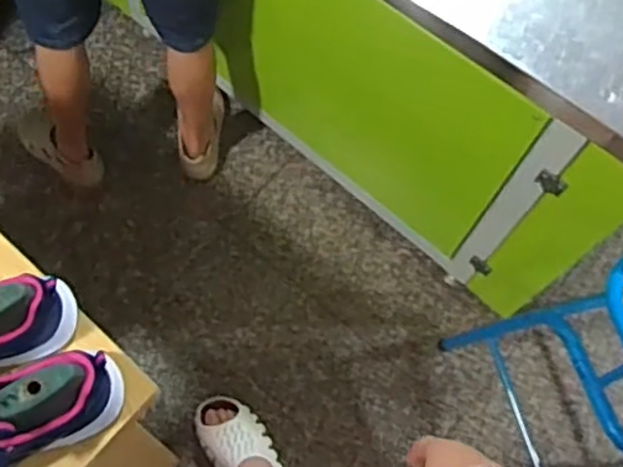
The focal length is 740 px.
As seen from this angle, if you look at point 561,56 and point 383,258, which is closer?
point 561,56

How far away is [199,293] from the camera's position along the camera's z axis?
1.537 meters

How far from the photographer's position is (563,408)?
149.1 cm

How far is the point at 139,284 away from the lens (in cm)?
155.9

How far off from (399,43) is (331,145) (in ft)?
0.883

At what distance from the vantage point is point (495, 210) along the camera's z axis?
133.9 cm

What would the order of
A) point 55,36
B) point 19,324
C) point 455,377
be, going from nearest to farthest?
point 19,324 → point 55,36 → point 455,377

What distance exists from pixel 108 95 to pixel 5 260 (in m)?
1.014

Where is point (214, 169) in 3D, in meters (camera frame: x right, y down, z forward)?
(-0.221, -0.143, 1.646)

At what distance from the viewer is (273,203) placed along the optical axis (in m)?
1.626

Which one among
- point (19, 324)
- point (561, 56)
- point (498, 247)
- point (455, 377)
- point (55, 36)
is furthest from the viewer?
point (455, 377)

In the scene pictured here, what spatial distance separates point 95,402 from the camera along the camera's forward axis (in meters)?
0.660

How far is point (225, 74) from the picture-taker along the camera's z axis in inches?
63.14

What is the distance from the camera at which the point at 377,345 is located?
1.530m

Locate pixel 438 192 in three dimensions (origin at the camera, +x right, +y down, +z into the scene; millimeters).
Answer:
(258, -87, 1588)

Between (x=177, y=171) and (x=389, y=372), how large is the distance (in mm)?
624

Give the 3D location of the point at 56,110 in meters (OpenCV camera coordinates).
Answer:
(-0.483, -0.232, 1.350)

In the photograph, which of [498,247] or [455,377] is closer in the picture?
[498,247]

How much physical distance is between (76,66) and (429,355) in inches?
34.82

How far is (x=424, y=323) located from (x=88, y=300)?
0.691 meters

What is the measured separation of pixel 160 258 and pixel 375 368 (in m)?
0.513

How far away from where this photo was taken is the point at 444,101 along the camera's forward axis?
59.34 inches

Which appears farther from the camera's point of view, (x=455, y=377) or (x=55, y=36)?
(x=455, y=377)
